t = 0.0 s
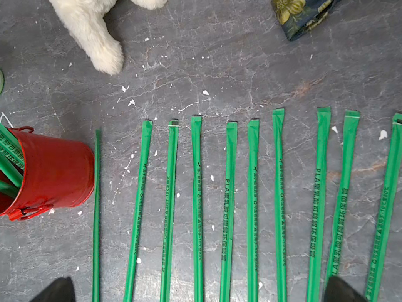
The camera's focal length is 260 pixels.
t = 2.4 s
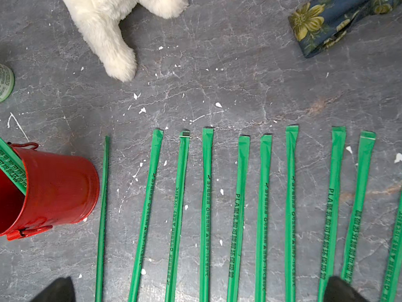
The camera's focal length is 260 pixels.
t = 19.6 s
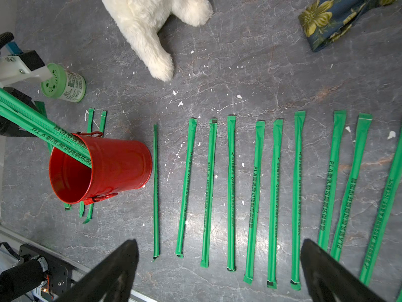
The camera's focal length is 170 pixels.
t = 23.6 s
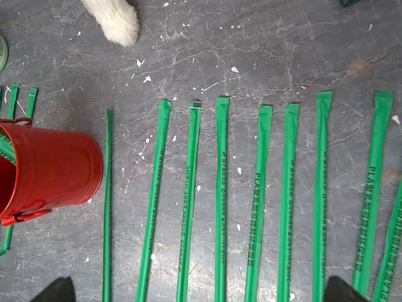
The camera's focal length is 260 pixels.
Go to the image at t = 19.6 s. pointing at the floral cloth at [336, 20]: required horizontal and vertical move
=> Right by 14.7 centimetres, then up by 13.1 centimetres.
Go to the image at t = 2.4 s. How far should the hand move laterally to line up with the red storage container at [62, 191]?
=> Left by 17.1 centimetres.
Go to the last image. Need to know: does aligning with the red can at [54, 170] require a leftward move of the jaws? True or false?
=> True.
